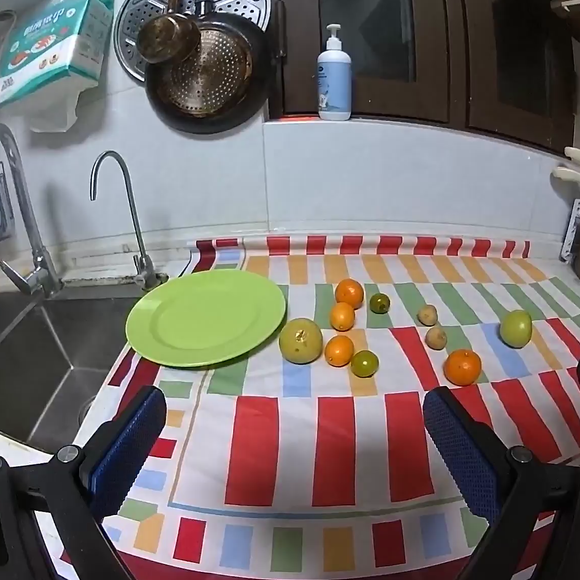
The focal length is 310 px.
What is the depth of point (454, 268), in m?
0.53
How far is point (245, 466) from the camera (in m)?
0.24
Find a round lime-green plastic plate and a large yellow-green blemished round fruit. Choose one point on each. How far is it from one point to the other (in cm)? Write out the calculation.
Round lime-green plastic plate: pixel (156, 320), depth: about 40.8 cm
Large yellow-green blemished round fruit: pixel (300, 341), depth: about 32.2 cm
Difference in the image plane: about 20.1 cm
Depth difference = 40.8 - 32.2 = 8.6 cm
Total distance = sqrt(difference in the image plane^2 + depth difference^2) = sqrt(20.1^2 + 8.6^2) = 21.9 cm
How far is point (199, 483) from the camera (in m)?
0.22
